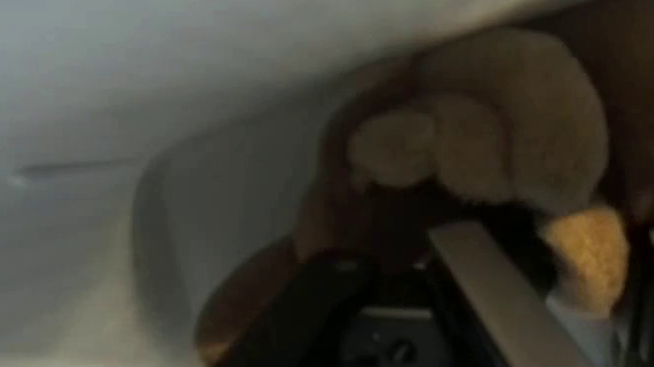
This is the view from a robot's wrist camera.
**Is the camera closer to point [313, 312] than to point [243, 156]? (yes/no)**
Yes.

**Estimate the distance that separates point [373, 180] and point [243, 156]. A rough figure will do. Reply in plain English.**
6 cm or so.

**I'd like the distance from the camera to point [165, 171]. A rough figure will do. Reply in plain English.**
Close to 19 cm.

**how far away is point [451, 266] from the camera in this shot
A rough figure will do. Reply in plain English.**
That's 11 cm.

